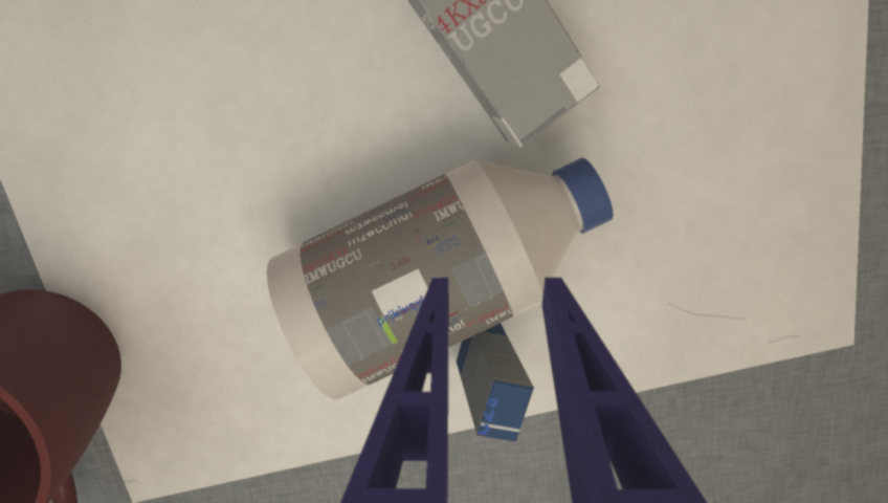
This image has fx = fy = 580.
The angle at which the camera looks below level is 72°.
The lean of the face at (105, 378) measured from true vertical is 7°.
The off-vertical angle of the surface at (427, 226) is 45°.
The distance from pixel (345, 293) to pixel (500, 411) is 3.1 inches.
